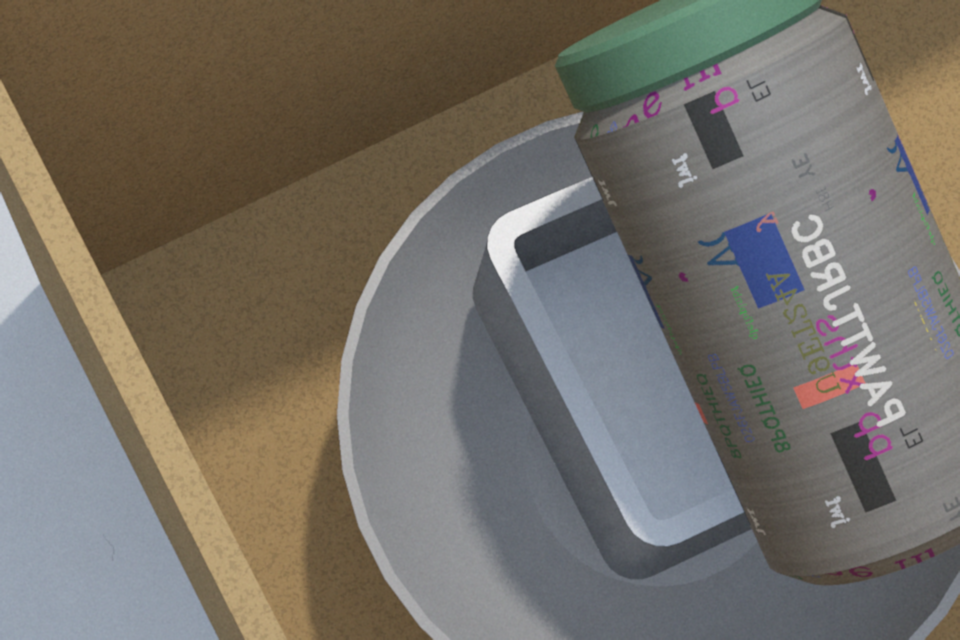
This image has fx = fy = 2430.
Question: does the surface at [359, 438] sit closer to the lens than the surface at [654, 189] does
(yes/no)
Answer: no

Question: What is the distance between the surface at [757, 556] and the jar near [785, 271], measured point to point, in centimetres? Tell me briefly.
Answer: Approximately 15.7 cm.

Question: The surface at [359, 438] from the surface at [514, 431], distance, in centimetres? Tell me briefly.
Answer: About 6.4 cm, straight-line.

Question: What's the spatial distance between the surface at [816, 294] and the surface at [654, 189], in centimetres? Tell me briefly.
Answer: Straight line: 4.5 cm.

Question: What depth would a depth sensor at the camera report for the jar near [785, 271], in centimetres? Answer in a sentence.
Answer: It's about 56.8 cm away.

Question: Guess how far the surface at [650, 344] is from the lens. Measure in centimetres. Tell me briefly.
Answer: Roughly 69.4 cm.

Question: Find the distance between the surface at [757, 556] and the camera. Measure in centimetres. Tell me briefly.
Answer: Close to 70.3 cm.

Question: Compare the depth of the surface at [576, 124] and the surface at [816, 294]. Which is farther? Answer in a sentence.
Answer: I think the surface at [576, 124].

